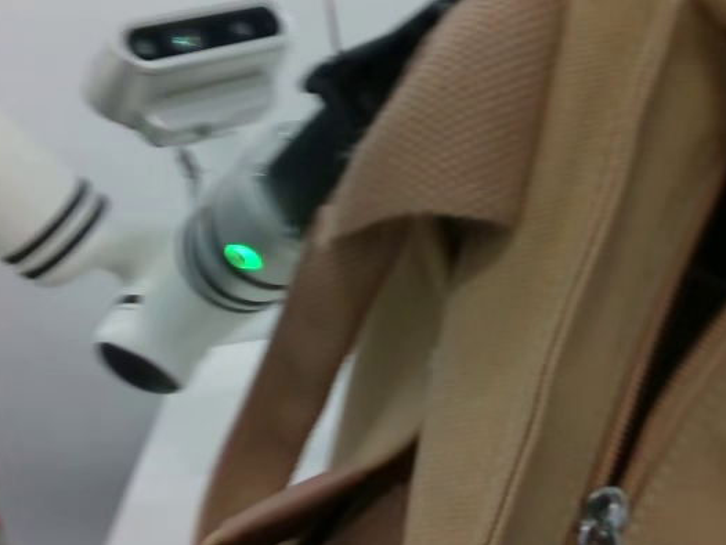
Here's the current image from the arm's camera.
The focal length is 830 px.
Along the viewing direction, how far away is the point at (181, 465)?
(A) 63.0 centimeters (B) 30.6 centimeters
A

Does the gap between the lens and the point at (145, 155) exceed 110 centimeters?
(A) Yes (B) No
B

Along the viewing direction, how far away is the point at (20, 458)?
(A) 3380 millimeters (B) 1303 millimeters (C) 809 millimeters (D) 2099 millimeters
C

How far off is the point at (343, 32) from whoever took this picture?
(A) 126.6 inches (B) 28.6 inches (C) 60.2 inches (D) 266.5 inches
B

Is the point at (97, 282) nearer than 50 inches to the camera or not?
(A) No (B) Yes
B

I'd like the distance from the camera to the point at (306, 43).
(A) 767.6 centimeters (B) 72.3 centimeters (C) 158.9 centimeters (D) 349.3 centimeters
B

